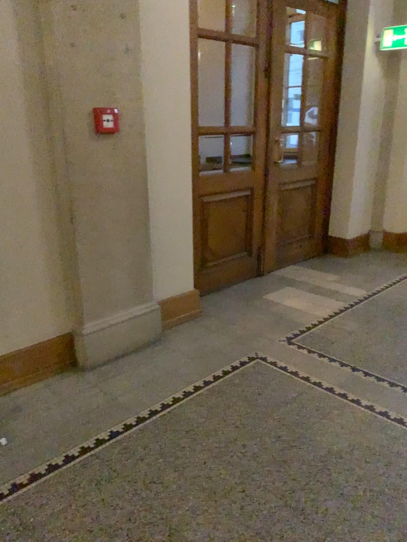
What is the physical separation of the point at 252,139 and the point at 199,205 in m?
0.84

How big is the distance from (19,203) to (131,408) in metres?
1.27

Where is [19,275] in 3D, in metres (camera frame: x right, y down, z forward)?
(-1.03, 0.06, 2.52)

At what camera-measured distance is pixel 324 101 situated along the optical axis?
475 cm

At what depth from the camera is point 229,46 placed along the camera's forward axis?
3.62 metres

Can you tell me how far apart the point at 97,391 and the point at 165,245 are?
45.6 inches

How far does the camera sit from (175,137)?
3100mm

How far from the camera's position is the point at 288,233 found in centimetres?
480

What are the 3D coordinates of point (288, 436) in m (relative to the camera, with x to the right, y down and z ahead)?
(0.42, 0.83, 2.18)

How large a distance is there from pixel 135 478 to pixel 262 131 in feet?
10.4

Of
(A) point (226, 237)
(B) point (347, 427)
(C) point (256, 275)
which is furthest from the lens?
(C) point (256, 275)

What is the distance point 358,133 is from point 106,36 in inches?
130

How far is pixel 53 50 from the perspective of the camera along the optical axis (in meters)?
2.31

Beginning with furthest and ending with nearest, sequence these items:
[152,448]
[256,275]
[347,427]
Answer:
[256,275], [347,427], [152,448]

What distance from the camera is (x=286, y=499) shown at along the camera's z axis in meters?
1.82

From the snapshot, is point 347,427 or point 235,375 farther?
point 235,375

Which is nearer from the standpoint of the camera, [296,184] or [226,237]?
[226,237]

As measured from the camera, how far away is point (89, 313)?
2.78 m

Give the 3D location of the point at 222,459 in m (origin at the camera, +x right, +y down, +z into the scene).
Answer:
(0.09, 0.88, 2.04)

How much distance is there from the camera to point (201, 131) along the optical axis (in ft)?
11.9

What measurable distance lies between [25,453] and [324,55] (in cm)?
443

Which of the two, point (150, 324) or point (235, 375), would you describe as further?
point (150, 324)

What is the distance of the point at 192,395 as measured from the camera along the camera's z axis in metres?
2.50
